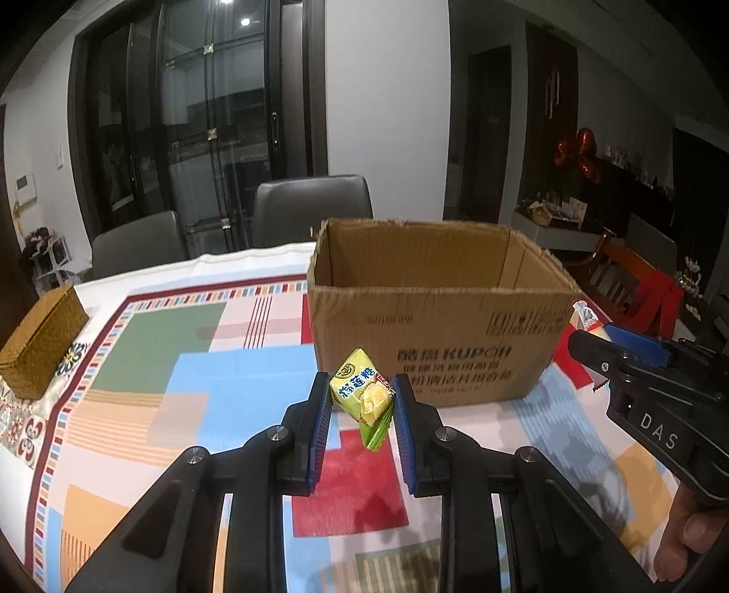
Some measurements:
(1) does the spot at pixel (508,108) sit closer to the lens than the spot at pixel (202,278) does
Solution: no
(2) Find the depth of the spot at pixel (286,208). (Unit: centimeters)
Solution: About 81 cm from the camera.
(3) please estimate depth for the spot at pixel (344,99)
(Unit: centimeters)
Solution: 98 cm from the camera.
